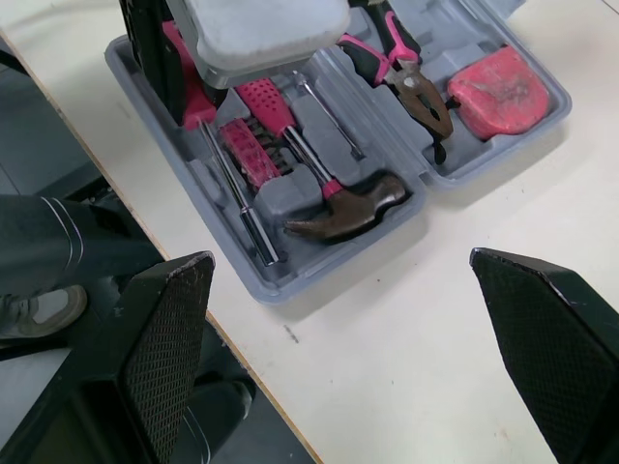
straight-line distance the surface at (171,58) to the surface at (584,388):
19 centimetres
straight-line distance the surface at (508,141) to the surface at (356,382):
18 centimetres
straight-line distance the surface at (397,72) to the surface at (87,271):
40 centimetres
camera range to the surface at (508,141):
24 centimetres
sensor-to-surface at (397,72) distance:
25 centimetres
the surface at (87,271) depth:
44 centimetres
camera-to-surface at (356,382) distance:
21 centimetres
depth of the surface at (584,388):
6 centimetres
